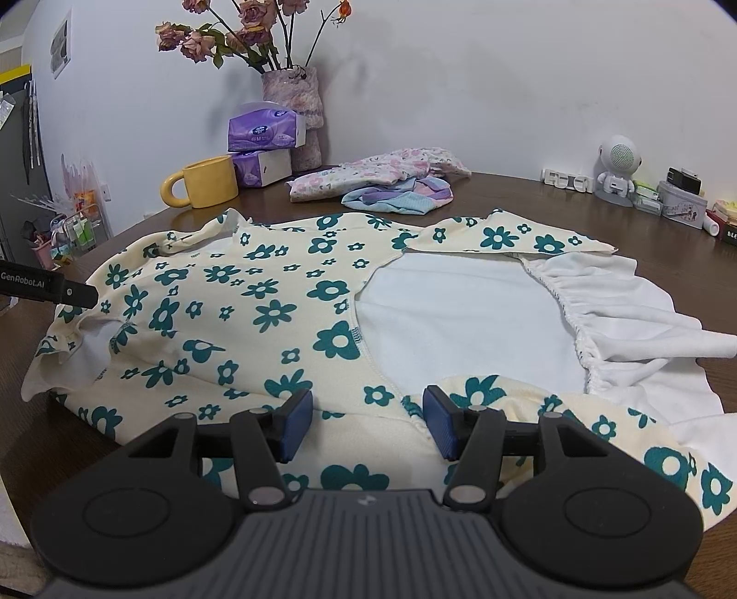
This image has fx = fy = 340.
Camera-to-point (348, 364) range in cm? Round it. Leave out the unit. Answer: 19
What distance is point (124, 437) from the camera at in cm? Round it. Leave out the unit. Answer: 15
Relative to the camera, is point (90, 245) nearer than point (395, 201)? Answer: no
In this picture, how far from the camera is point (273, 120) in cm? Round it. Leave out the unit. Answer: 55
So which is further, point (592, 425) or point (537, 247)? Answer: point (537, 247)
